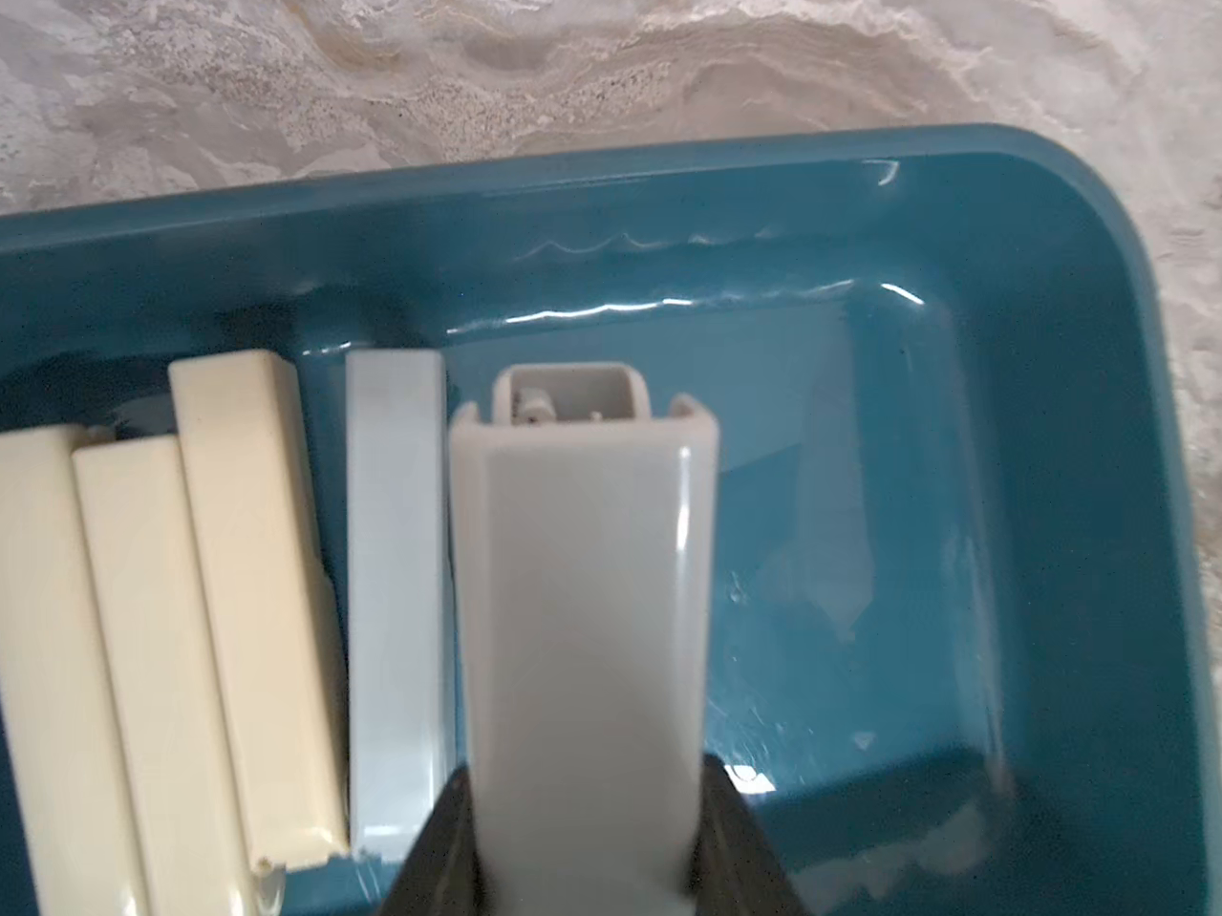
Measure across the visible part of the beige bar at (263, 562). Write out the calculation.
True size ≈ 13.4 cm
Opposite edges: (229, 353), (314, 865)
Size in pixels = √((314 − 229)² + (865 − 353)²) = 519 px
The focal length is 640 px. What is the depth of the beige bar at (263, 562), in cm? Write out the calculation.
Depth = focal length × true size / size in pixels = 640 × 13.4 / 519 = 16.5 cm
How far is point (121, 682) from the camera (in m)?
0.170
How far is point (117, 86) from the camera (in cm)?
20.5
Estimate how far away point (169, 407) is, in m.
0.201
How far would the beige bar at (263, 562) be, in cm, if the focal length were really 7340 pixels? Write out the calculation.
Depth = focal length × true size / size in pixels = 7340 × 13.4 / 519 = 189.5 cm
